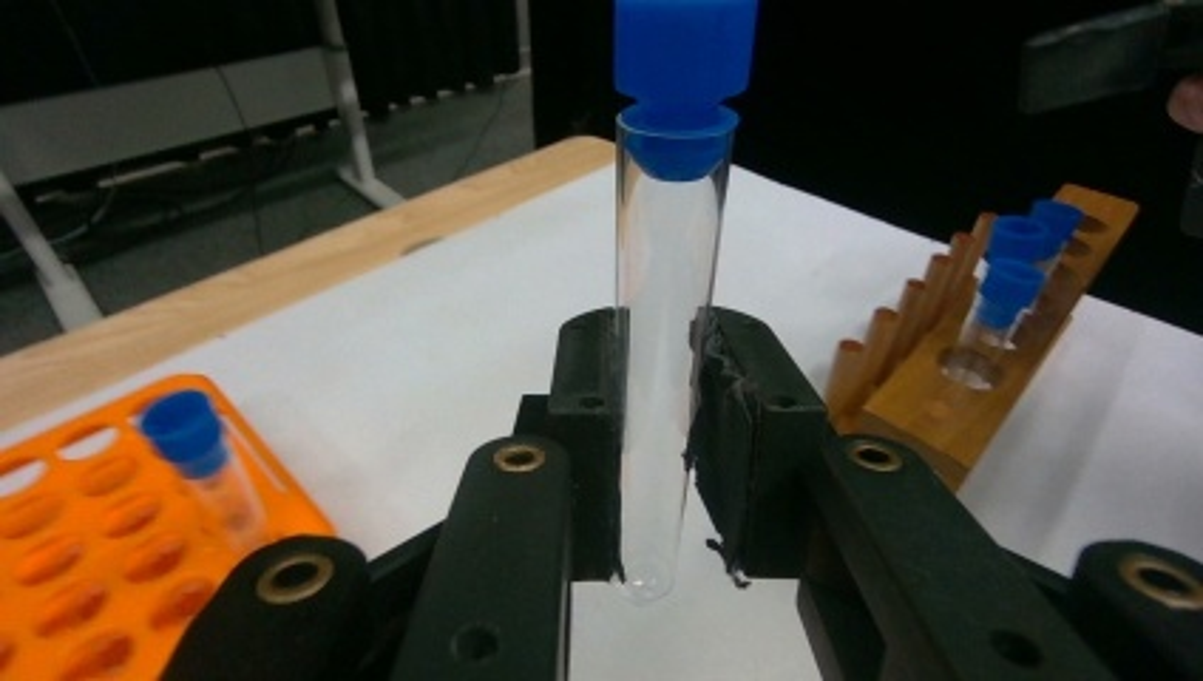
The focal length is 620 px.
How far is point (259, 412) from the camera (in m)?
0.30
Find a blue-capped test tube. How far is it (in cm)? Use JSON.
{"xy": [682, 38], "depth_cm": 5.6}
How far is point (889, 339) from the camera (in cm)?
26.3
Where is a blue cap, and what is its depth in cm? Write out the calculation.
Pixel: (183, 427)
Edges: (167, 398), (205, 474)
Size in pixels = √((205 − 167)² + (474 − 398)²) = 85 px
Real size ≈ 2.1 cm
Depth = focal length × real size / size in pixels = 620 × 2.1 / 85 = 15.3 cm
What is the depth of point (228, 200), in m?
1.74
